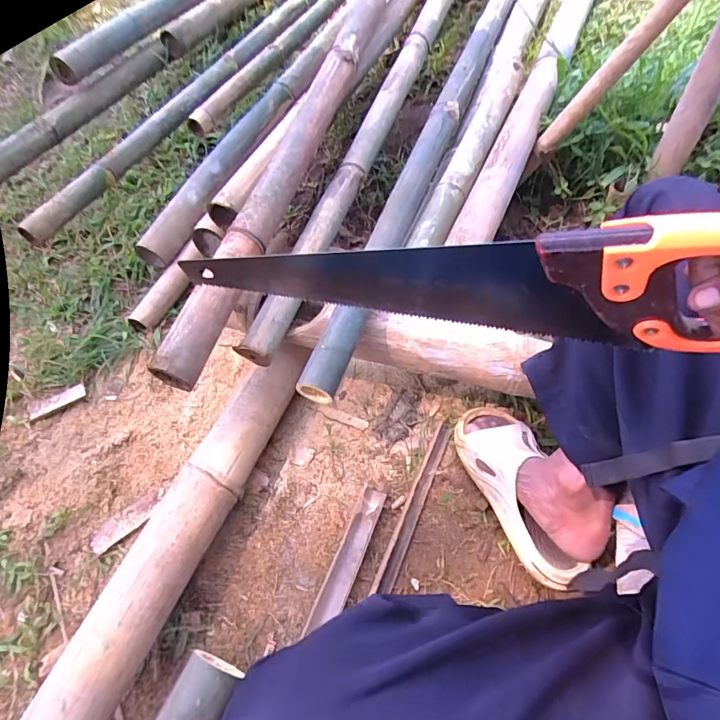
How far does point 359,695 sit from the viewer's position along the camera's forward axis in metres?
0.22

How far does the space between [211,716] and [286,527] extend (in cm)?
31.0

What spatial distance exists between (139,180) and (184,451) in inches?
31.08

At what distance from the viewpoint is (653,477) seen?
40.3 centimetres

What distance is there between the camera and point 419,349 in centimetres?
64.7

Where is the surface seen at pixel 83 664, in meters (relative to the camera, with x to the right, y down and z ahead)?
(-0.295, 0.325, 0.460)

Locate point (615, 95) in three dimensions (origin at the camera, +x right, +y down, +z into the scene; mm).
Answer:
(475, -491, 801)

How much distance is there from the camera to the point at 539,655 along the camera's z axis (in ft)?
0.87

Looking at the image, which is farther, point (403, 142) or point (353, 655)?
point (403, 142)

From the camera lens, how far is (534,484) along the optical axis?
552mm

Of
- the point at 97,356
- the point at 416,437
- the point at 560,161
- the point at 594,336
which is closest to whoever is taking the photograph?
the point at 594,336

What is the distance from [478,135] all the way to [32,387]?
3.024 feet

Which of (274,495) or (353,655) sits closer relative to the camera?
(353,655)

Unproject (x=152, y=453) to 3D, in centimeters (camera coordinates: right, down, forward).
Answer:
(-34.4, 15.4, 71.4)

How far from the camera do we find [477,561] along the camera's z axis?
61.3 centimetres

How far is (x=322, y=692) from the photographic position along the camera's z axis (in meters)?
0.22

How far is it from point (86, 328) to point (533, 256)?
86.3 centimetres

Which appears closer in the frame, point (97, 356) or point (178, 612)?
point (178, 612)

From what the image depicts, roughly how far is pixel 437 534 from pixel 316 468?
206mm

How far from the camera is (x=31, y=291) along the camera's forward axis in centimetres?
93.2

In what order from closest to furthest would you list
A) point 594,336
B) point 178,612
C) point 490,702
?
point 490,702, point 594,336, point 178,612

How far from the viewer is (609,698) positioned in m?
0.24

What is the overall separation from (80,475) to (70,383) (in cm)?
18.1
